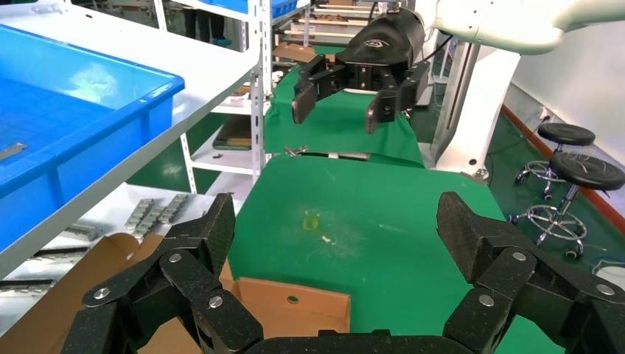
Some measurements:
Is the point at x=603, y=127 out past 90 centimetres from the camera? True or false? true
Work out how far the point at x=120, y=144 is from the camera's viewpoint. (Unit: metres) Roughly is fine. ~0.34 metres
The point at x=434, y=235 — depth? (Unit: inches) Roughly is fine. ~27 inches
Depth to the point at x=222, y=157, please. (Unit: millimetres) ~1834 millimetres
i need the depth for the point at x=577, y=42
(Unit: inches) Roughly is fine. ~101 inches
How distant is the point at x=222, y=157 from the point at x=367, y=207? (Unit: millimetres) ~1281 millimetres
